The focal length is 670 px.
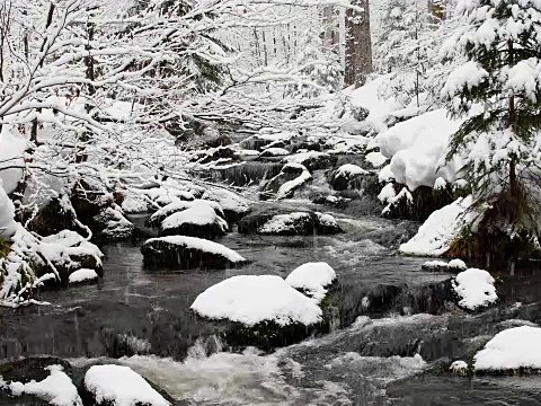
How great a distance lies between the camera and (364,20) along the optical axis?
25.9 meters

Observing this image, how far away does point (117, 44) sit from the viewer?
5.61 metres

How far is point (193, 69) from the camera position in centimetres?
1497

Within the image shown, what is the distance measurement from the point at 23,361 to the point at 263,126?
10.1 feet

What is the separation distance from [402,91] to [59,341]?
1790 cm

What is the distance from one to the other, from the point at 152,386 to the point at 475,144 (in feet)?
18.3

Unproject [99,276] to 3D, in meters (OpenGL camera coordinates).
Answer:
(-2.39, -1.03, -9.39)

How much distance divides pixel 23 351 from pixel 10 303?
124 inches

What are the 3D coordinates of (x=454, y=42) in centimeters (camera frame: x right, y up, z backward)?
(249, 217, -895)

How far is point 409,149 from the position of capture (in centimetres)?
1295

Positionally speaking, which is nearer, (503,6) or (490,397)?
(490,397)

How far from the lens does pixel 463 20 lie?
1035 centimetres

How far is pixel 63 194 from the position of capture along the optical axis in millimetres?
10021

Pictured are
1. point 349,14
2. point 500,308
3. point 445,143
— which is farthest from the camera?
point 349,14

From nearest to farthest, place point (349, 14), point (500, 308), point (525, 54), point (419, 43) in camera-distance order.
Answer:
point (500, 308), point (525, 54), point (419, 43), point (349, 14)

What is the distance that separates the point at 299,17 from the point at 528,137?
4577mm

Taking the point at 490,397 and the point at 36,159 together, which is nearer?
the point at 490,397

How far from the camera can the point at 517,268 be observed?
29.4ft

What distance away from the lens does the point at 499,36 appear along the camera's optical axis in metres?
8.73

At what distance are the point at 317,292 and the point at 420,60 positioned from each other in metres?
14.7

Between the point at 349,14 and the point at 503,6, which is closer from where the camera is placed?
the point at 503,6

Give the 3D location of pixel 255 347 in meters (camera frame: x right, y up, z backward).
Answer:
(-0.16, -1.54, -7.10)

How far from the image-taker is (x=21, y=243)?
801cm
